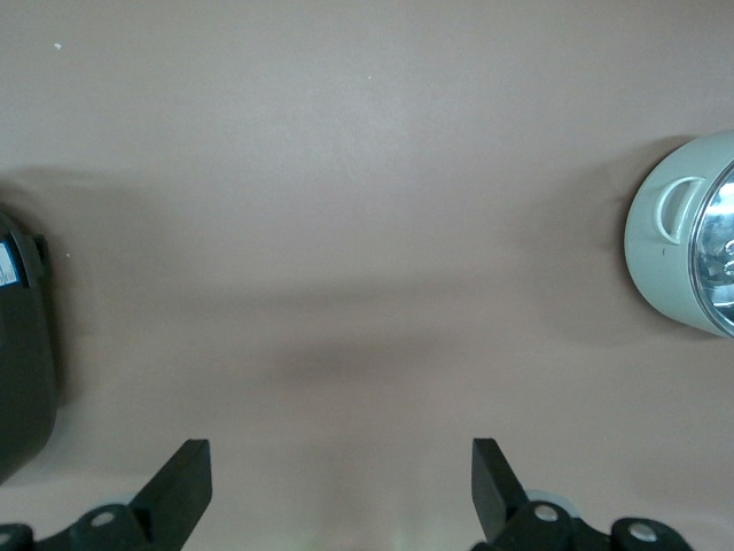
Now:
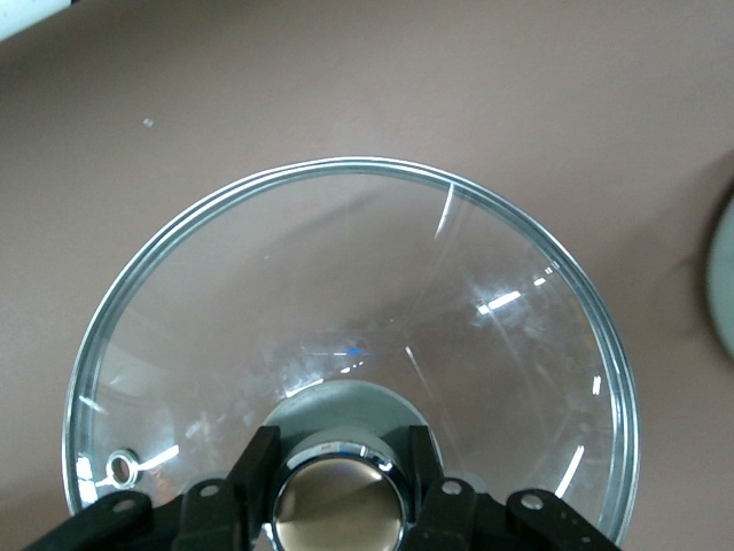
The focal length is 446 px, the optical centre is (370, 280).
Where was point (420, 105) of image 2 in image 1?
[508, 20]
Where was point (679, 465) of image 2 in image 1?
[570, 324]
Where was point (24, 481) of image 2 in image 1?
[121, 169]
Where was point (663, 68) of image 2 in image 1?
[654, 64]
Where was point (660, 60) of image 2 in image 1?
[654, 58]
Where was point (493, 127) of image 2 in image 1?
[545, 56]
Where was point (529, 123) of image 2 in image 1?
[567, 63]
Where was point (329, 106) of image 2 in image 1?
out of view
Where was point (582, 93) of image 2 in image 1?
[604, 58]
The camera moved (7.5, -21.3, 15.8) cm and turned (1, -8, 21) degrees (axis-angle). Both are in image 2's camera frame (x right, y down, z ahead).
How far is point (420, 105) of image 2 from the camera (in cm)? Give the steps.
Match in image 1: (508, 20)
Lens distortion: small
Without the rotation = (508, 20) rotated by (-1, 8, -21) degrees = (470, -24)
Shift in y = -24 - 105 = -129 px
Pixels from centre = -24 - 280 = -304 px
Depth = (focal length · move down - pixels from centre · move ahead) / shift = (446 · (-21.3) - (-304) · 15.8) / (-129) = (-9499.8 - (-4803.2)) / (-129) = -4696.6 / (-129) = 36.4 cm
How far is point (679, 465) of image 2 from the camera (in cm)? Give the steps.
Match in image 1: (570, 324)
Lens distortion: small
Without the rotation = (570, 324) rotated by (-1, 8, -21) degrees = (653, 243)
Shift in y = 243 - 465 = -222 px
Pixels from centre = 243 - 280 = -37 px
Depth = (focal length · move down - pixels from centre · move ahead) / shift = (446 · (-21.3) - (-37) · 15.8) / (-222) = (-9499.8 - (-584.6)) / (-222) = -8915.2 / (-222) = 40.2 cm
